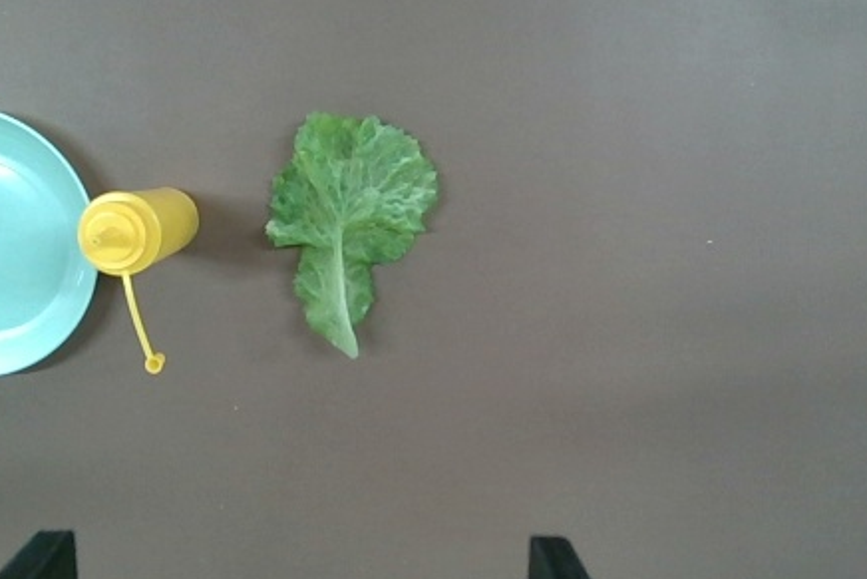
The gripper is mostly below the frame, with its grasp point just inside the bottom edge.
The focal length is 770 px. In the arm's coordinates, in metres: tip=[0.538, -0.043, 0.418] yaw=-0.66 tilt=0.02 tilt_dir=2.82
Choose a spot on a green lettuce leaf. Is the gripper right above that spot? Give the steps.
Green lettuce leaf: at (352, 195)
Where the gripper would land: (351, 288)
Error right in the image ≈ 0.002 m
Error up in the image ≈ 0.067 m
Image right, in the arm's axes = (cos(yaw), sin(yaw)) = (cos(-0.66), sin(-0.66)) = (0.790, -0.613)
Image up, in the arm's axes = (-sin(yaw), cos(yaw)) = (0.613, 0.790)
Move = error right · image right + error up · image up = 0.002 · (0.790, -0.613) + 0.067 · (0.613, 0.790) = (0.043, 0.052) m
New position = tip + move = (0.538, -0.043) + (0.043, 0.052) = (0.581, 0.009) m
Length of the move = √(0.043² + 0.052²) = 0.067 m
Lined up (within 0.02 m)? 0.067 ≥ 0.02, so no
